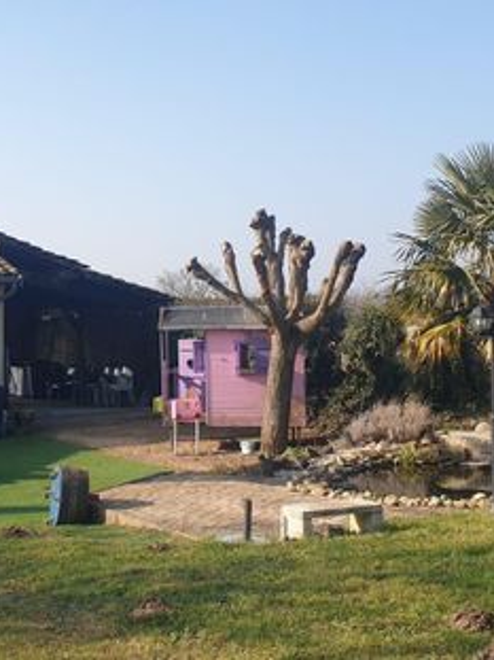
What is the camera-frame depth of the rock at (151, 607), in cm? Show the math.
Edge pixels: (129, 613), (173, 609)
True span across the view ~ 22.8 cm
Span in the image = sqrt((173 - 129)**2 + (613 - 609)**2) = 44 px
Focal length ~ 1170 px
Distance = focal length * true span / span in the image = 1170 * 22.8 / 44 = 606.3 cm
